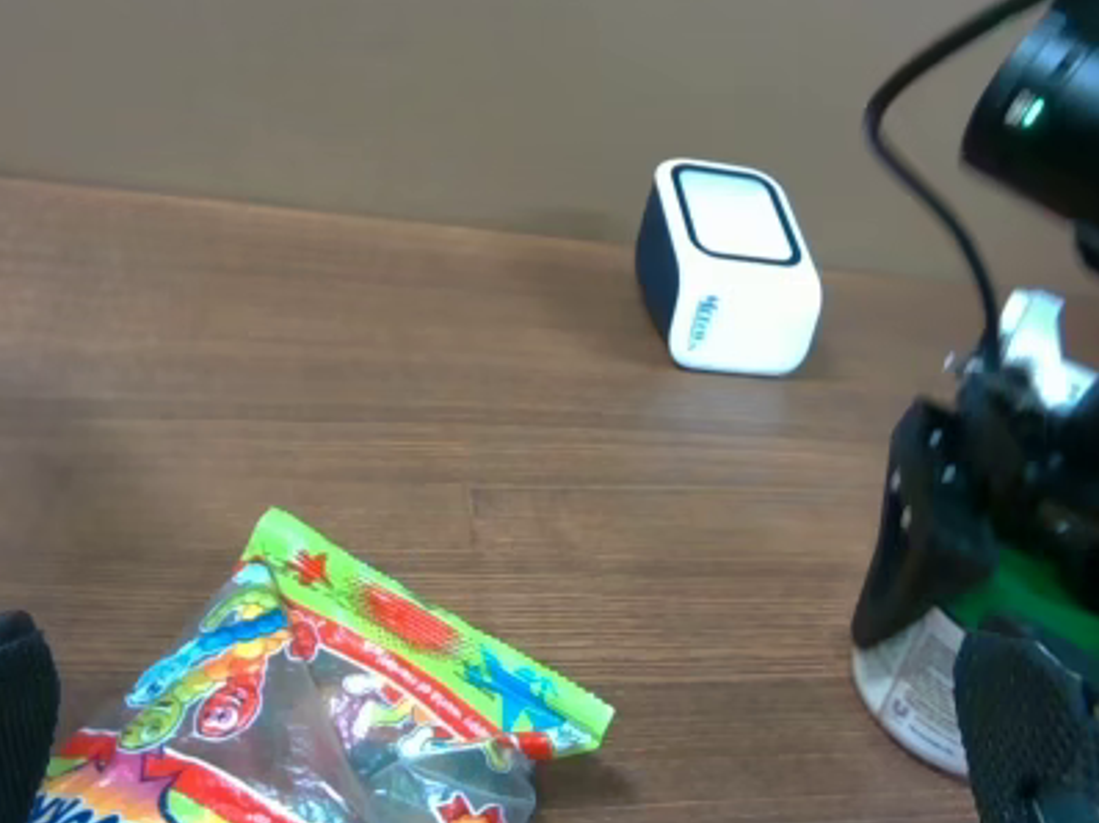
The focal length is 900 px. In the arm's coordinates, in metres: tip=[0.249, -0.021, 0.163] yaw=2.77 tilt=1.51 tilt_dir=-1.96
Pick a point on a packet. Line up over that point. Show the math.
Packet: pixel (338, 716)
Where the gripper would land: below the picture
Error right in the picture ~ -0.022 m
Error up in the picture ~ 0.108 m
Picture right, in the arm's axes = (cos(yaw), sin(yaw)) = (cos(2.77), sin(2.77)) = (-0.932, 0.363)
Picture up, in the arm's axes = (-sin(yaw), cos(yaw)) = (-0.363, -0.932)
Move = error right * picture right + error up * picture up = -0.022 * (-0.932, 0.363) + 0.108 * (-0.363, -0.932) = (-0.019, -0.109) m
Target = tip + move = (0.249, -0.021) + (-0.019, -0.109) = (0.230, -0.130) m
Length of the move = sqrt((-0.019)**2 + (-0.109)**2) = 0.111 m
Lined up already (within 0.02 m)? 0.111 >= 0.02, so no
